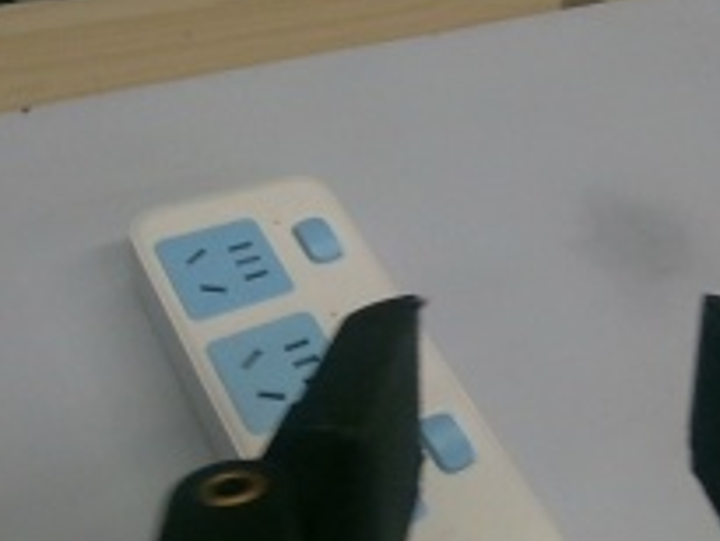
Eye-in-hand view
> From where this photo was taken, how far away is the strip @ [230, 265]? Reply in plain English.
The depth is 255 mm.
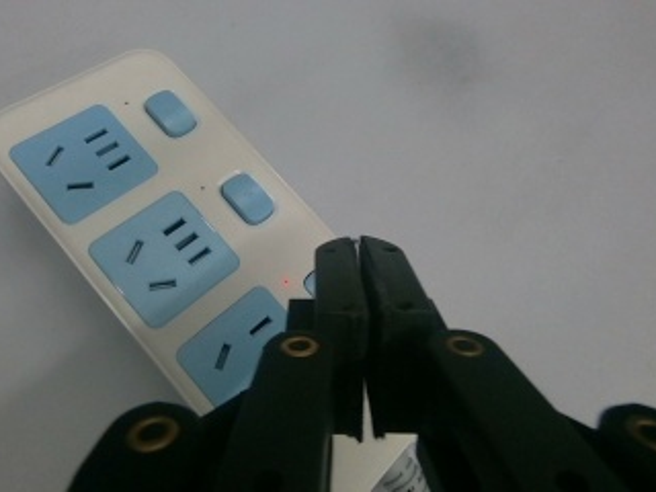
> From where this photo was taken, how far away is the power strip @ [156, 255]? Reply in plain English.
The depth is 136 mm.
